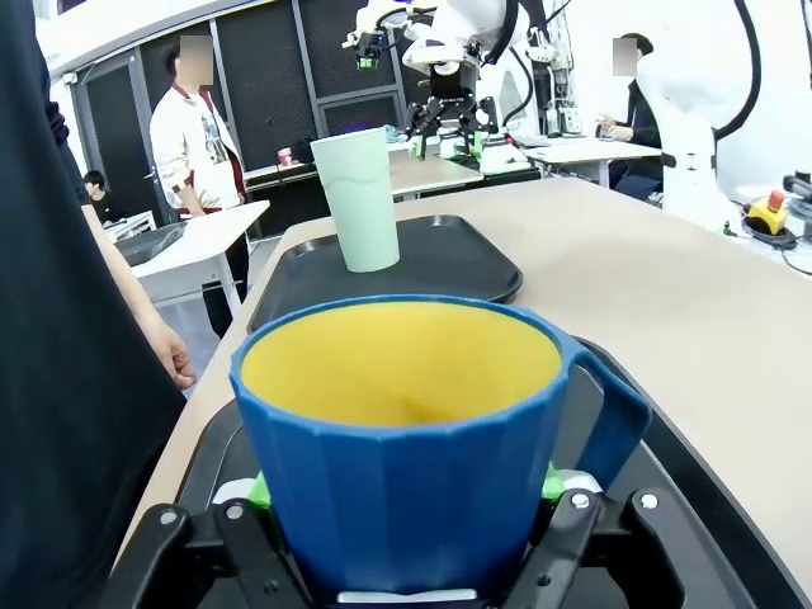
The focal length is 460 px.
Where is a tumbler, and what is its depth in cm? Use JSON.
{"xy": [357, 199], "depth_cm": 49.2}
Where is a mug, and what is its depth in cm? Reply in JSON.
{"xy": [406, 444], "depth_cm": 6.9}
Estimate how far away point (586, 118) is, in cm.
407.6
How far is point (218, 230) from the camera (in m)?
1.055
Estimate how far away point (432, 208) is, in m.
0.797
